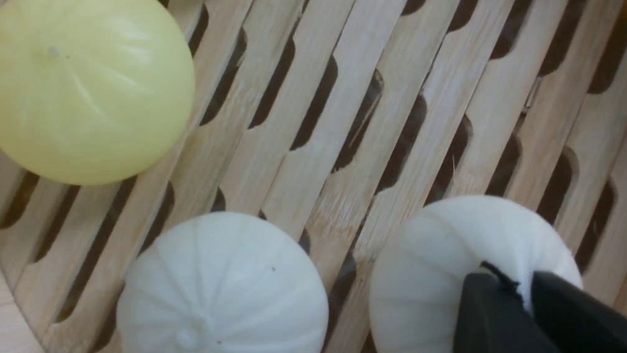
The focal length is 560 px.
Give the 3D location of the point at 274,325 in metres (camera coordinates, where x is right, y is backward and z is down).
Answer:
(-0.009, -0.125, 0.033)

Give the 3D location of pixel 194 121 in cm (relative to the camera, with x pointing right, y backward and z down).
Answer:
(-3.6, -16.7, -1.7)

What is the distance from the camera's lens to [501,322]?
97mm

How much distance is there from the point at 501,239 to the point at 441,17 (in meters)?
0.08

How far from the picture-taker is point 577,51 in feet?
0.55

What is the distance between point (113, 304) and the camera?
0.521 ft

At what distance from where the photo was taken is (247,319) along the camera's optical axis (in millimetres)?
124

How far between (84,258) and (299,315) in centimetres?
7.1

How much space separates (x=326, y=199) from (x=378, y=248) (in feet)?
0.07

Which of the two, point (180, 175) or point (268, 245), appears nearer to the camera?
point (268, 245)

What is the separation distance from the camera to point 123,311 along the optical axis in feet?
0.42

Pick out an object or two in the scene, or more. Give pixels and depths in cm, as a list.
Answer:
- pleated bun (425,293): 12.8 cm

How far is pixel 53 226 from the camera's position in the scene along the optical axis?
16.1 cm

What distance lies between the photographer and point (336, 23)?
0.17 m

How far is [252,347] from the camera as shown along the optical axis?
12.4 centimetres

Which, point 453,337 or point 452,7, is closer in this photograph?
point 453,337

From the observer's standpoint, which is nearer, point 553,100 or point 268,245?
point 268,245

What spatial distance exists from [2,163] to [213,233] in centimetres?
7.5
